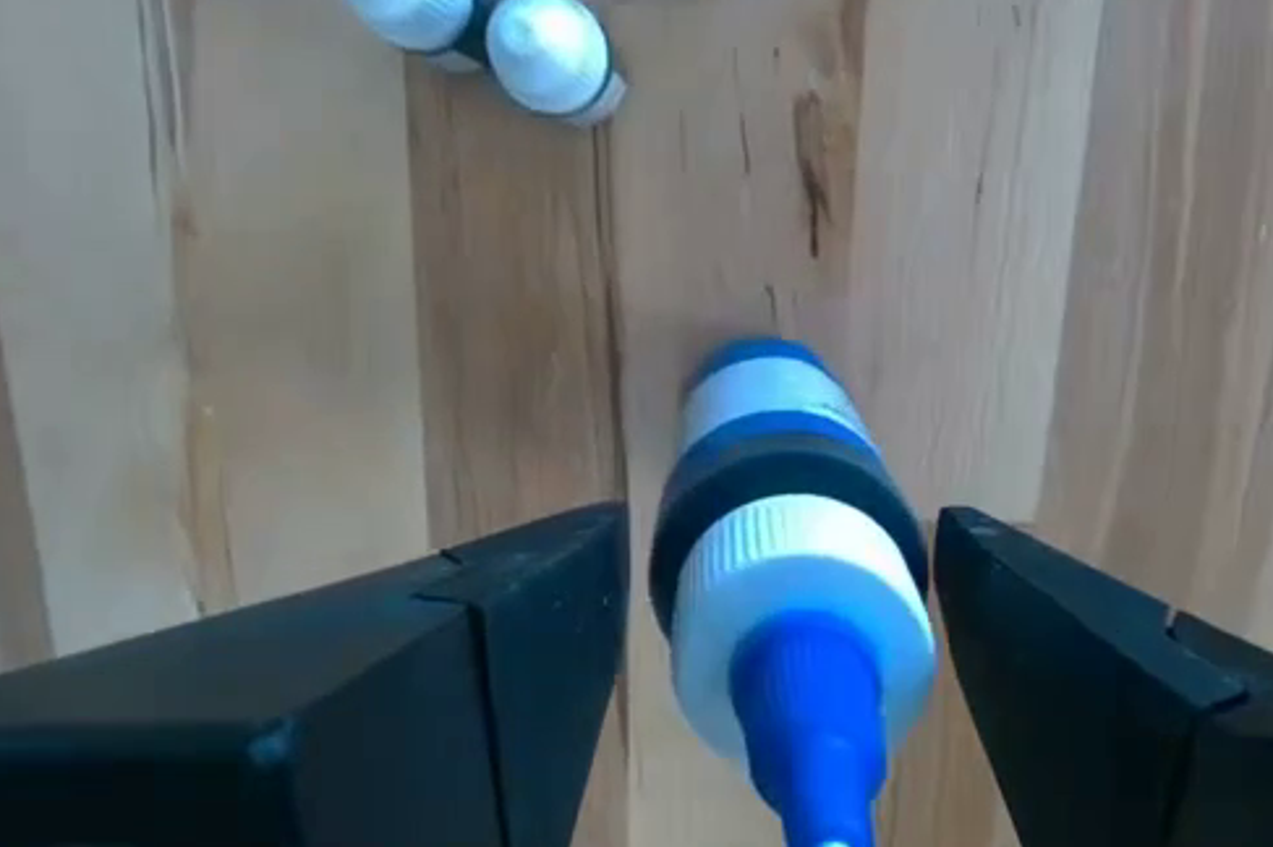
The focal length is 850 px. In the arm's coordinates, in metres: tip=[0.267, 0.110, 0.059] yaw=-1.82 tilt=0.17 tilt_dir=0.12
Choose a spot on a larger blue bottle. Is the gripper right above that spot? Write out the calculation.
Larger blue bottle: pixel (761, 573)
Where the gripper would land: (797, 538)
Gap right in the image ≈ -0.005 m
Gap up in the image ≈ 0.007 m (as if seen from straight overhead; perspective puts the point's pixel below the landing spot)
Image right, in the arm's axes = (cos(yaw), sin(yaw)) = (cos(-1.82), sin(-1.82)) = (-0.247, -0.969)
Image up, in the arm's axes = (-sin(yaw), cos(yaw)) = (0.969, -0.247)
Move = gap right × image right + gap up × image up = -0.005 × (-0.247, -0.969) + 0.007 × (0.969, -0.247) = (0.008, 0.003) m
Goal = tip + move = (0.267, 0.110) + (0.008, 0.003) = (0.275, 0.113) m
Length of the move = √(0.008² + 0.003²) = 0.009 m
Lined up (within 0.02 m)? 0.009 < 0.02, so yes
